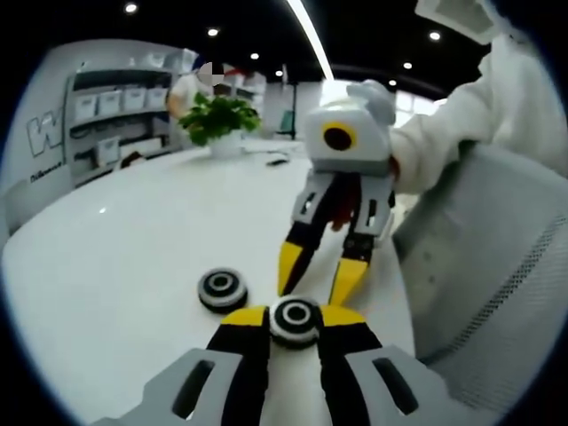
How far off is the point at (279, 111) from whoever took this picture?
182.2 inches.
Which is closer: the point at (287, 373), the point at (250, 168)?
The point at (287, 373).
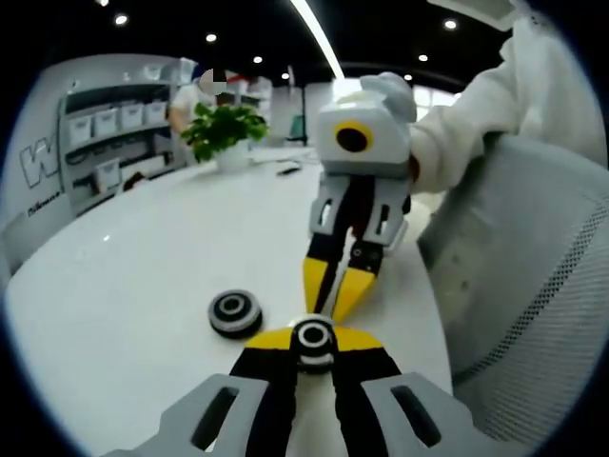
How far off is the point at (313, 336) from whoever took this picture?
4.8 inches.
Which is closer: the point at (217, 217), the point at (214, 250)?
The point at (214, 250).
